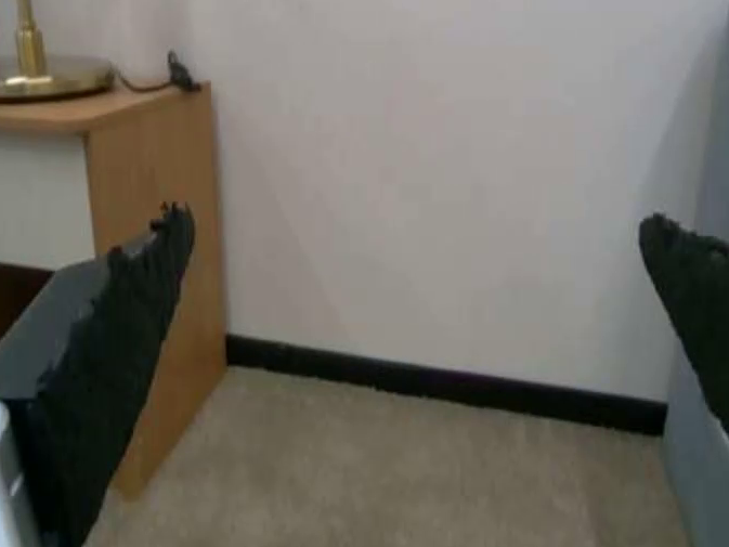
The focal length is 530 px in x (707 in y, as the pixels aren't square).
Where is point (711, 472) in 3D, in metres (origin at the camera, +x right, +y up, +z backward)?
(0.437, -0.188, -0.672)

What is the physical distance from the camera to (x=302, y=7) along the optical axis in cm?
89.1

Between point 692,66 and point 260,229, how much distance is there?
0.753 meters

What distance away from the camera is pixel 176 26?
3.127 ft

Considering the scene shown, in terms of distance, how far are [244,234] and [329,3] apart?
36.6 centimetres

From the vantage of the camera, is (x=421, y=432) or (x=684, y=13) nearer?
(x=684, y=13)

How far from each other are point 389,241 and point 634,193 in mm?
411

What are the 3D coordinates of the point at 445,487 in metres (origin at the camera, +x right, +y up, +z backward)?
(0.129, -0.253, -0.853)

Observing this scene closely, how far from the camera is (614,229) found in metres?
0.867

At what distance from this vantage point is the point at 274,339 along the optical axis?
107.0 centimetres

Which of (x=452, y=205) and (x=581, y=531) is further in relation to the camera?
(x=452, y=205)

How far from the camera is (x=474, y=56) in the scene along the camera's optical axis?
846 mm

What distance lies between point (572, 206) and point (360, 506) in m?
0.499

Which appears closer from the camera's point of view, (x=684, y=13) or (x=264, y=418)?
(x=684, y=13)

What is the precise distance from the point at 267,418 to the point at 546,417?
0.511 metres

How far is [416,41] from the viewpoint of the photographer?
2.828 feet

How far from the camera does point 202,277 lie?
964 millimetres

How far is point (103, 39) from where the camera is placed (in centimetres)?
99.4

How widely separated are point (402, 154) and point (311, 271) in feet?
0.808

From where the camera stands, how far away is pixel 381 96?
89.8 centimetres

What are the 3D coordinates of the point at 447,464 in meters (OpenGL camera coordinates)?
(0.139, -0.236, -0.894)
